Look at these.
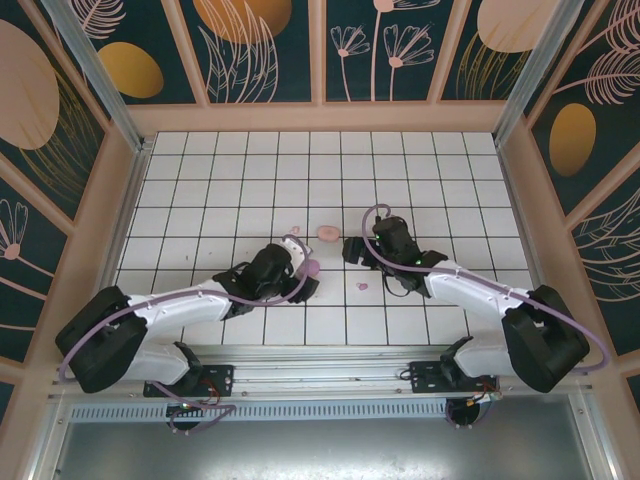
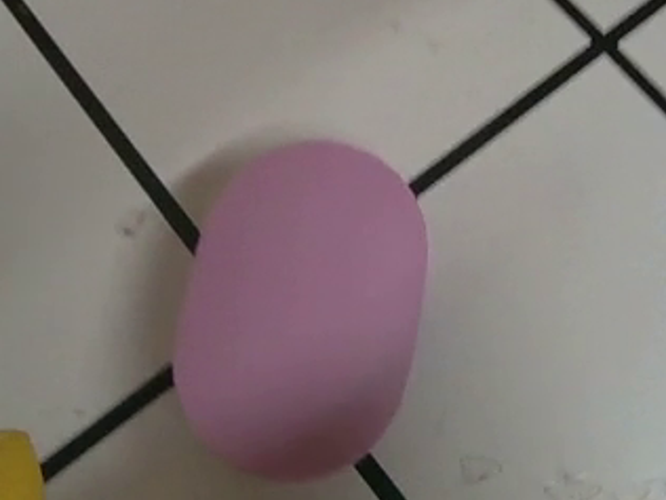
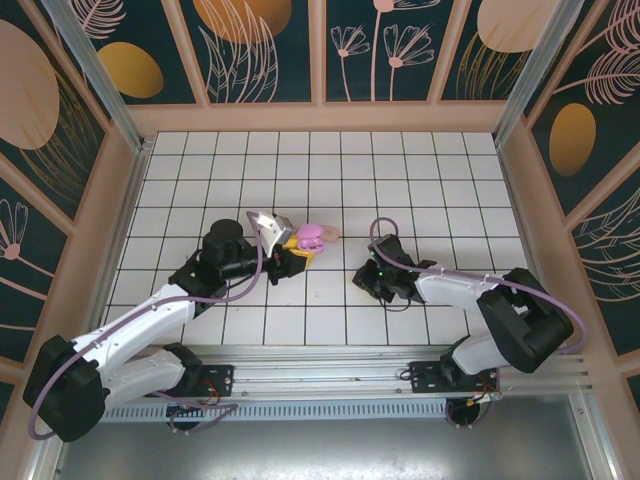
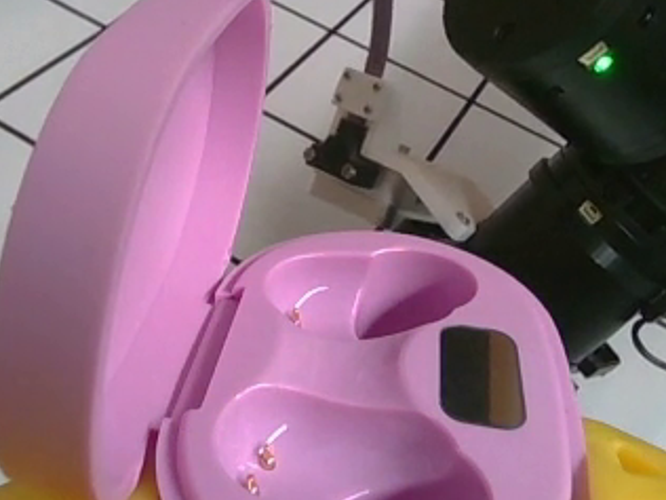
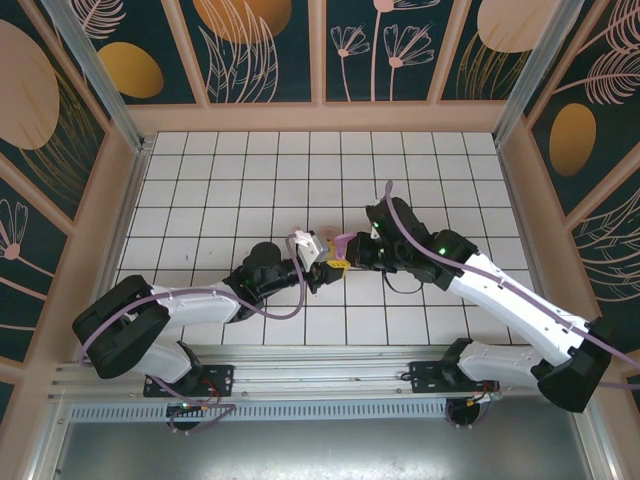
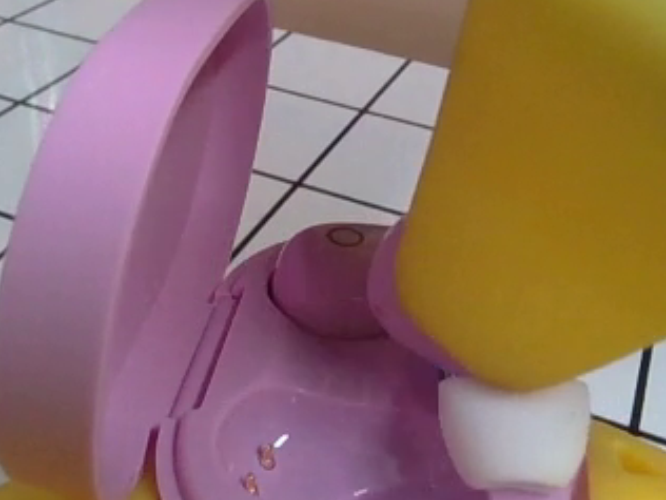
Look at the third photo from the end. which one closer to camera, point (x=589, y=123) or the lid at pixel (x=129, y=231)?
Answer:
The lid at pixel (x=129, y=231)
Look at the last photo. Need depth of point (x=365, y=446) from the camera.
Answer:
80 millimetres
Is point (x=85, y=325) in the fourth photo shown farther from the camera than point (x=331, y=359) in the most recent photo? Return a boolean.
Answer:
False
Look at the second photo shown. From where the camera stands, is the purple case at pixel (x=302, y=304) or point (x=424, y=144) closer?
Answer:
The purple case at pixel (x=302, y=304)
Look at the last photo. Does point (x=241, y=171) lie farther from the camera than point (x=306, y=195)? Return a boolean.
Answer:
False
